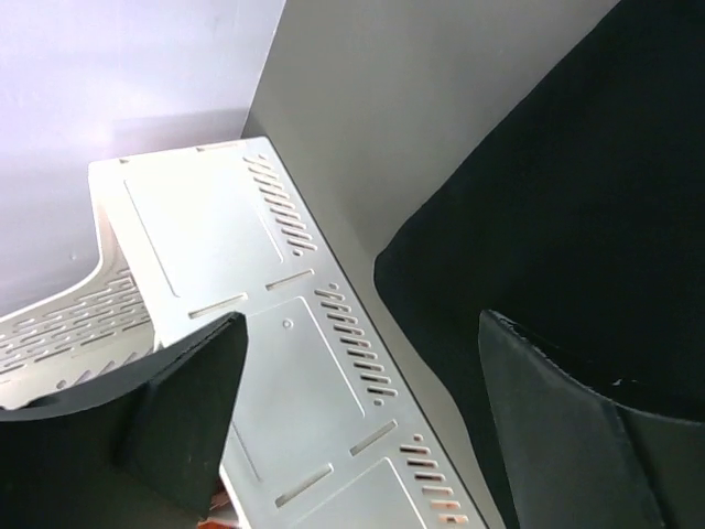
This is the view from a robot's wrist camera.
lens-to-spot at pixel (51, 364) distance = 349 millimeters
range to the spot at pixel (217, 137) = 250 millimeters
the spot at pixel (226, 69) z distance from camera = 207 millimeters
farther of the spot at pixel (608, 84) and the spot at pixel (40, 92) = the spot at pixel (40, 92)
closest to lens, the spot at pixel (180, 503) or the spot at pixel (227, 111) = the spot at pixel (180, 503)
